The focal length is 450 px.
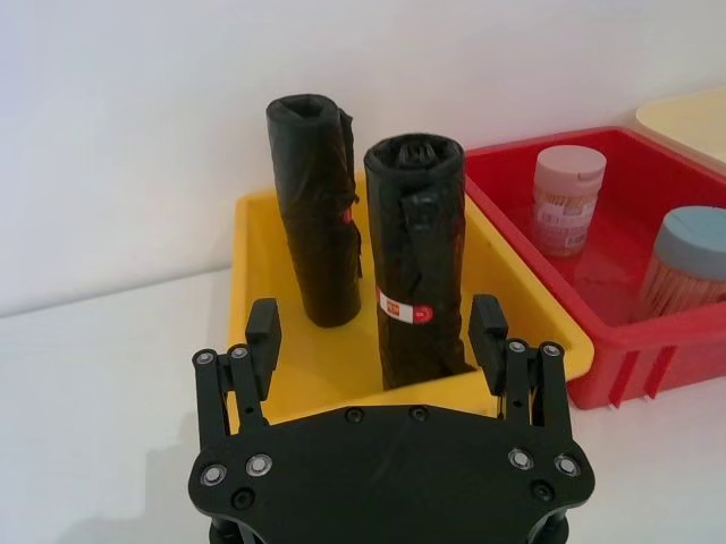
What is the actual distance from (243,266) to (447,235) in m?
0.158

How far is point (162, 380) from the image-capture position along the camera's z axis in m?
0.313

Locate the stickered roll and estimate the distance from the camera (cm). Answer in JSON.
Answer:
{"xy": [414, 261], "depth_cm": 19.1}

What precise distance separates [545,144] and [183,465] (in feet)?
1.269

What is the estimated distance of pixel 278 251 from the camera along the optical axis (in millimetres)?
374

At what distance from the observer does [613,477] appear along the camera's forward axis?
0.239 metres

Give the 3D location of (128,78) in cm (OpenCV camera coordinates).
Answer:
(-16.0, -13.3, 30.3)

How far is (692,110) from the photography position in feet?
1.480

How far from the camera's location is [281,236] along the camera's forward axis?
373 millimetres

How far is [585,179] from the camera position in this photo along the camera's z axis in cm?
33.0

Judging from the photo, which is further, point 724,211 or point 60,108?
point 60,108

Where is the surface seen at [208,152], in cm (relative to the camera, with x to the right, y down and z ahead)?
(-11.9, -9.3, 34.5)

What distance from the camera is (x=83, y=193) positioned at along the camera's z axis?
33.0 cm

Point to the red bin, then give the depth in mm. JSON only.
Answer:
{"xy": [613, 380], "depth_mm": 250}

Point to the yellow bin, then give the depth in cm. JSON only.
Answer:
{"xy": [252, 243], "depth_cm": 34.0}

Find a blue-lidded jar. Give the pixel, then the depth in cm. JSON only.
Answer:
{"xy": [686, 261], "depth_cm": 25.2}

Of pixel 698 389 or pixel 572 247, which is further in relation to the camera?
pixel 572 247

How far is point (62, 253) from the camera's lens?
0.353 metres

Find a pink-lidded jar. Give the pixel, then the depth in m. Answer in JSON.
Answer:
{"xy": [570, 198], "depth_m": 0.340}

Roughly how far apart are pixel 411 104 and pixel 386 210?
0.234m

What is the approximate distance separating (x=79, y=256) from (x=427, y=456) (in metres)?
0.355

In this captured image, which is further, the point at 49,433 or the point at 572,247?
the point at 572,247
